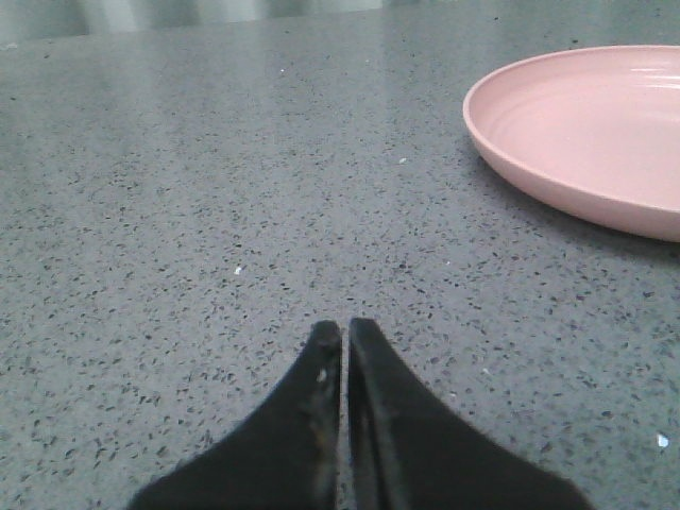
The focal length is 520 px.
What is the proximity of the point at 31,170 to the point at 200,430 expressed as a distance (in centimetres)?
23.8

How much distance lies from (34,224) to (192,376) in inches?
5.81

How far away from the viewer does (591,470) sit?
5.52 inches

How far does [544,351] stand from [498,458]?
0.405 feet

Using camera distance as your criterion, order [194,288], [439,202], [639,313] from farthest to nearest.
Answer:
1. [439,202]
2. [194,288]
3. [639,313]

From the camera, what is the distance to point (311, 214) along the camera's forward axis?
255 millimetres

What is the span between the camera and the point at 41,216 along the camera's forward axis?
0.894 feet

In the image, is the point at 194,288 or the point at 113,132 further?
the point at 113,132

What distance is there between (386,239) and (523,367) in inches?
3.33

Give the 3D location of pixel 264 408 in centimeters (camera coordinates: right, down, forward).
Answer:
(-1.1, 2.5, 7.6)

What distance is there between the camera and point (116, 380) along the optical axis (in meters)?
0.177

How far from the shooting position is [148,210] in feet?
0.882

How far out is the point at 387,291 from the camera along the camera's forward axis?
0.669 feet

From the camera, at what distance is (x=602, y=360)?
169 mm

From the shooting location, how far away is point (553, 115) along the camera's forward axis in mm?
311

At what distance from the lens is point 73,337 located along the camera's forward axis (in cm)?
19.6

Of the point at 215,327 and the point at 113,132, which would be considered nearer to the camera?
the point at 215,327

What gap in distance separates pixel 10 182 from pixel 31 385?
0.177 metres

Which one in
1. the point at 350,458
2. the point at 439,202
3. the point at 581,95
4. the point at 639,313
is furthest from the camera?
the point at 581,95

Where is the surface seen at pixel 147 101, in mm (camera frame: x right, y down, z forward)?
(-151, -103, 411)

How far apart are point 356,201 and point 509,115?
0.113 meters

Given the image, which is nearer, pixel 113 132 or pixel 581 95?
pixel 581 95

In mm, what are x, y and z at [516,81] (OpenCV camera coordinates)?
(106, -92, 317)
